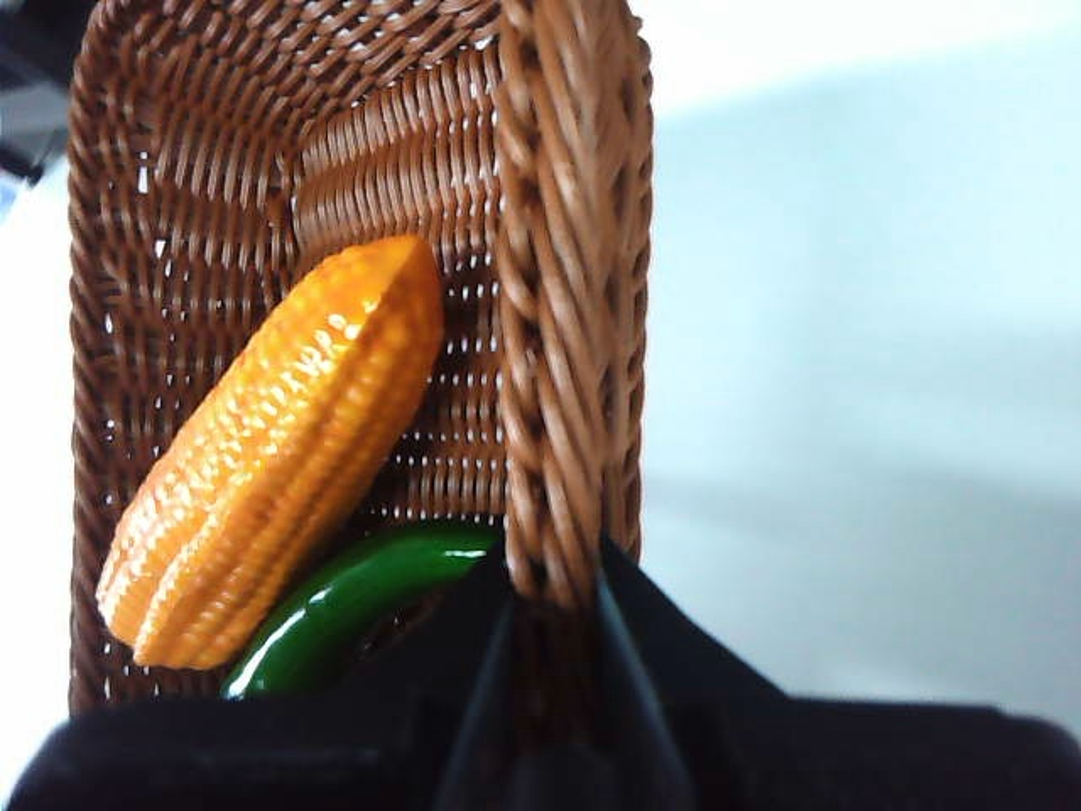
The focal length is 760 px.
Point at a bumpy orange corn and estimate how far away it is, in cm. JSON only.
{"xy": [279, 446], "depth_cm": 17.0}
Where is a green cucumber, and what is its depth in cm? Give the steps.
Pixel: (347, 610)
Edge pixels: (324, 566), (371, 630)
Size in pixels = √((371 − 324)² + (630 − 566)²) = 79 px
True size ≈ 1.9 cm
Distance = focal length × true size / size in pixels = 760 × 1.9 / 79 = 18.3 cm
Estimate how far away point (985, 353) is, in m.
0.254
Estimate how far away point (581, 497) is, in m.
0.108
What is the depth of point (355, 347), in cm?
16.4
